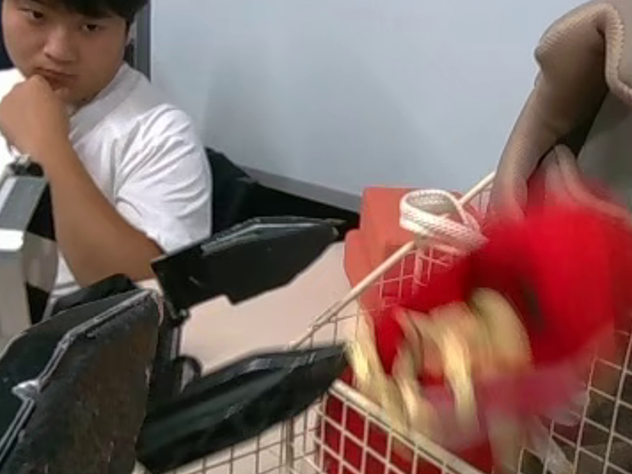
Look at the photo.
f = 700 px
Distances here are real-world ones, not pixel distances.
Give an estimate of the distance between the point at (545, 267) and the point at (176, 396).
0.121 meters.

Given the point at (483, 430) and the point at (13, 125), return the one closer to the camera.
The point at (483, 430).

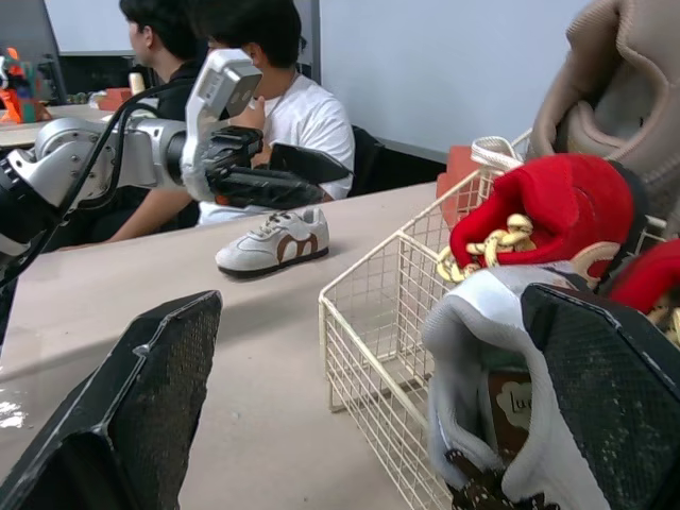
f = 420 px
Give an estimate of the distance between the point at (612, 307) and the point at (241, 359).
0.349 meters.

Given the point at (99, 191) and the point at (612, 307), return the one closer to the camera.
The point at (612, 307).

